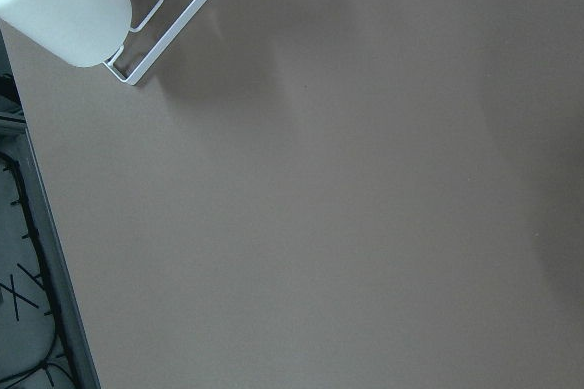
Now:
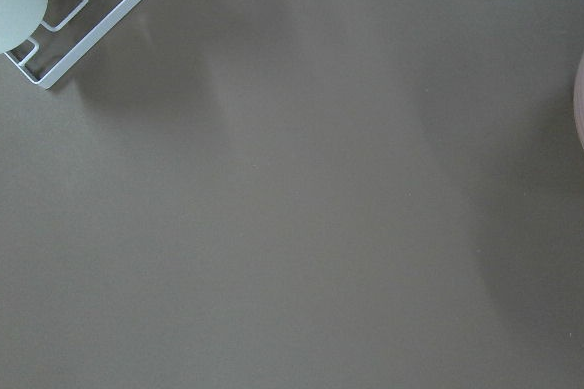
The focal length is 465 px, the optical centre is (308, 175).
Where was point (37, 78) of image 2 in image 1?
[124, 76]
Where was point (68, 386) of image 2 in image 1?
[168, 344]
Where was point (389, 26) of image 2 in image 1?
[452, 8]
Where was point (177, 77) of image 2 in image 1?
[247, 69]
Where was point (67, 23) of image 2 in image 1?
[147, 23]
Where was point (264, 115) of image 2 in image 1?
[329, 103]
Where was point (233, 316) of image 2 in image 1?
[306, 289]
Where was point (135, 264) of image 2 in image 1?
[218, 242]
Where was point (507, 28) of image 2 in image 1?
[579, 4]
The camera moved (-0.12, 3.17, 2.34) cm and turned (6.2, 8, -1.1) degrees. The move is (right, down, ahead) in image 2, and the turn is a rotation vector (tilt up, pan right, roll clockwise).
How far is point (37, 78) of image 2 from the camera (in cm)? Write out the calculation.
In image 1: (124, 76)
Lens distortion: small
With the camera's turn undone = (124, 76) rotated by (-6.2, -8, 1.1) degrees = (50, 118)
Parallax in y = 118 − 78 = 40 px
Pixels from centre = 118 − 175 = -57 px
Depth = (focal length × move down − pixels from centre × move ahead) / parallax = (465 × 3.17 − (-57) × 2.34) / 40 = (1474.05 − (-133.38)) / 40 = 1607.43 / 40 = 40.2 cm
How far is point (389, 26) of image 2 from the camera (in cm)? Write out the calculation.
In image 1: (452, 8)
Lens distortion: small
With the camera's turn undone = (452, 8) rotated by (-6.2, -8, 1.1) degrees = (383, 69)
Parallax in y = 69 − 26 = 43 px
Pixels from centre = 69 − 175 = -106 px
Depth = (focal length × move down − pixels from centre × move ahead) / parallax = (465 × 3.17 − (-106) × 2.34) / 43 = (1474.05 − (-248.04)) / 43 = 1722.09 / 43 = 40.0 cm
